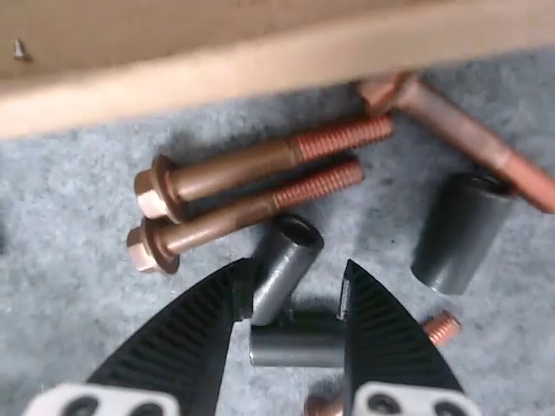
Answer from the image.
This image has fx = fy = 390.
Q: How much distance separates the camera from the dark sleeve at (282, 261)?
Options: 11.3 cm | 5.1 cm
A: 11.3 cm
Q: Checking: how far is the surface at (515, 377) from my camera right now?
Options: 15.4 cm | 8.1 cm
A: 15.4 cm
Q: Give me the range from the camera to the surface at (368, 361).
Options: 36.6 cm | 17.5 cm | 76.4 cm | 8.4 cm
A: 8.4 cm
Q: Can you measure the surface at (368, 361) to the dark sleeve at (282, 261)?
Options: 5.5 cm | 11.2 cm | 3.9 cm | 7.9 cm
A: 3.9 cm
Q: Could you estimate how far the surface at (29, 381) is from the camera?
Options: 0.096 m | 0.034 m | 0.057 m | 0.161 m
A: 0.161 m
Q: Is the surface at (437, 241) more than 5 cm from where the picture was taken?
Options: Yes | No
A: Yes
